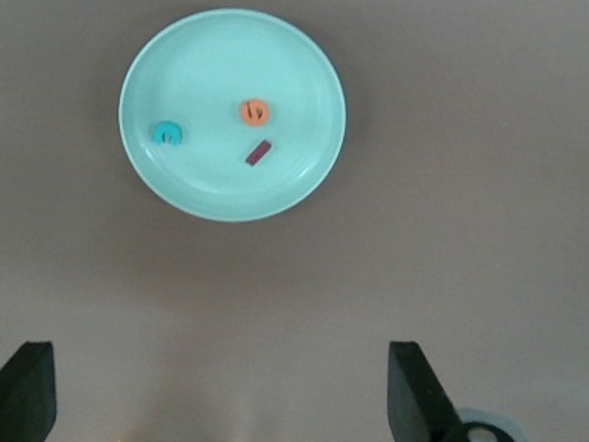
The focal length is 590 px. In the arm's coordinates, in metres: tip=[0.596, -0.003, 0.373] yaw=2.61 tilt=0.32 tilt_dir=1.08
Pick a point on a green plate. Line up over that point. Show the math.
Green plate: at (210, 67)
Going straight down, the gripper lands at: (239, 33)
Error right in the picture ≈ -0.026 m
Error up in the picture ≈ -0.030 m
Picture right, in the arm's axes = (cos(yaw), sin(yaw)) = (cos(2.61), sin(2.61)) = (-0.862, 0.507)
Picture up, in the arm's axes = (-sin(yaw), cos(yaw)) = (-0.507, -0.862)
Move = error right × picture right + error up × picture up = -0.026 × (-0.862, 0.507) + (-0.030) × (-0.507, -0.862) = (0.038, 0.013) m
Goal = tip + move = (0.596, -0.003) + (0.038, 0.013) = (0.634, 0.010) m
Length of the move = √(0.038² + 0.013²) = 0.040 m
Lined up to begin with (within 0.02 m)? 0.040 ≥ 0.02, so no
